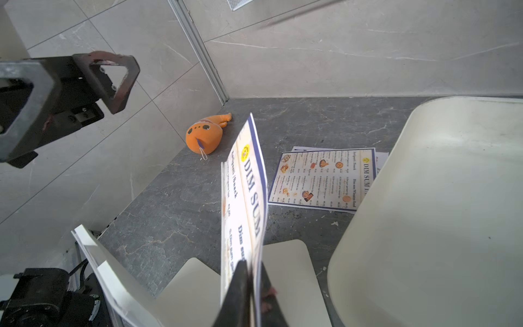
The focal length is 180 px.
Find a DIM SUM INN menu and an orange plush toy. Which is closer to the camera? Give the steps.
DIM SUM INN menu: at (324, 179), depth ~ 37.8 cm
Orange plush toy: at (204, 133), depth ~ 55.4 cm
Depths: 37.8 < 55.4
Answer: DIM SUM INN menu
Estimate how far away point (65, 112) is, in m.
0.20
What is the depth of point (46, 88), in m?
0.12
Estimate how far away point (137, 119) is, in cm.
67.4
